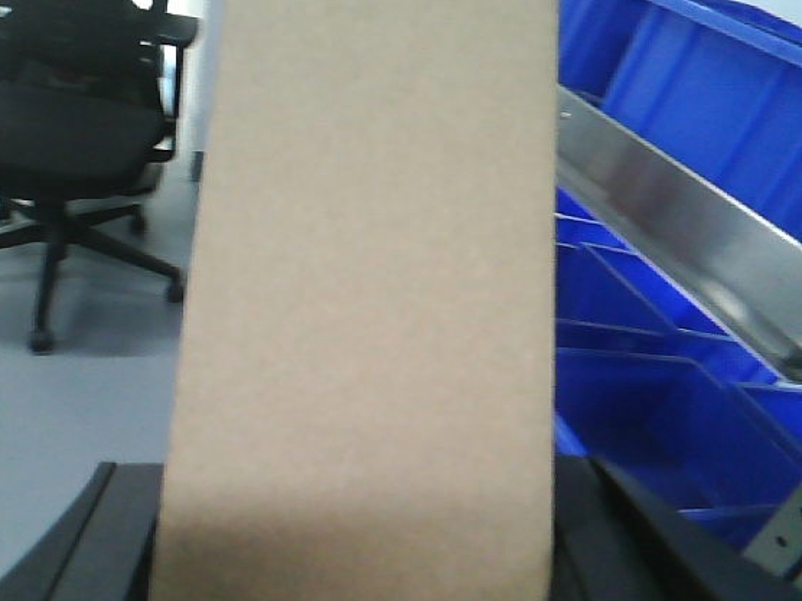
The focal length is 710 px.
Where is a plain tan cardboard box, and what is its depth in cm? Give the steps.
Position in the image: (368, 322)
Endpoints: (182, 333), (553, 338)
Size in the image = √((553 - 182)² + (338 - 333)²) = 371 px
Real size ≈ 4.5 cm
Depth = focal length · real size / size in the image = 710 · 4.5 / 371 = 8.6 cm
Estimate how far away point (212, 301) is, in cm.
8.6
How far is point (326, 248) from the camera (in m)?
0.09
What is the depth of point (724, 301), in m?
0.66
